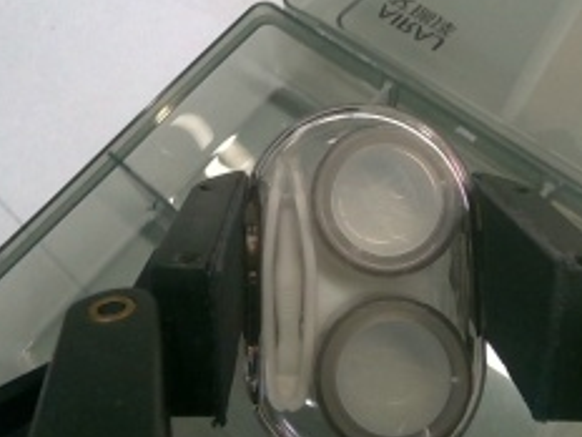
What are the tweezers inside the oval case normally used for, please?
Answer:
Picking up small, delicate things
Find which of the spot at (430, 212) and the smoky translucent box at (154, 202) lies farther from the camera.
Answer:
smoky translucent box at (154, 202)
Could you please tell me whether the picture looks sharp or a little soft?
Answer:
The picture looks a little soft and blurry.
In the actual world, the spot at (430, 267) is how far from the smoky translucent box at (154, 202)? Give it in cm. Just the number.
Answer:
12.2
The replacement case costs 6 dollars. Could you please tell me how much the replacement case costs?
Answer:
The replacement case costs 6 dollars.
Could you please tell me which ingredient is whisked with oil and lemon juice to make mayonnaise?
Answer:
Egg yolk
quick check: the spot at (56, 101) or the spot at (259, 330) closer to cam?
Answer:
spot at (259, 330)
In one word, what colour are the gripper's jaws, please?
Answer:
Black
